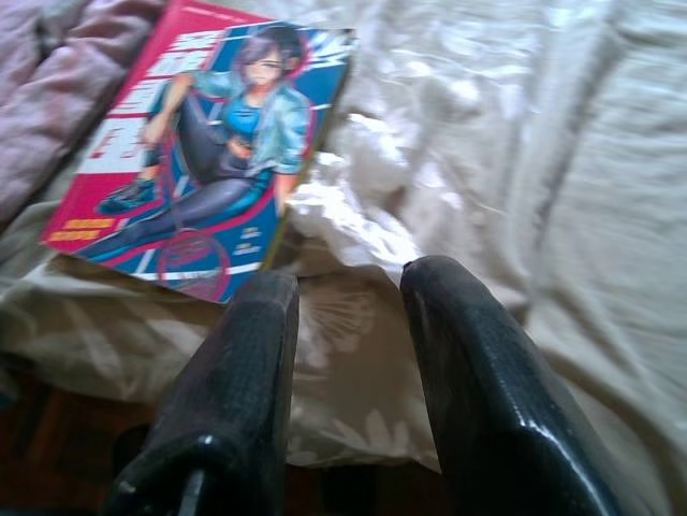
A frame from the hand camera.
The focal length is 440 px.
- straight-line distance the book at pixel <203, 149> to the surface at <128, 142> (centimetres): 5.5
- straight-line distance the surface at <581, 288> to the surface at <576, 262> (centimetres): 1.6
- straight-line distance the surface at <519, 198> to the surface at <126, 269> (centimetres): 25.2
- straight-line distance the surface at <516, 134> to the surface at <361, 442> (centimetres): 23.0
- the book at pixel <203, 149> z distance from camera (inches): 11.2
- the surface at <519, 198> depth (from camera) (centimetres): 27.7
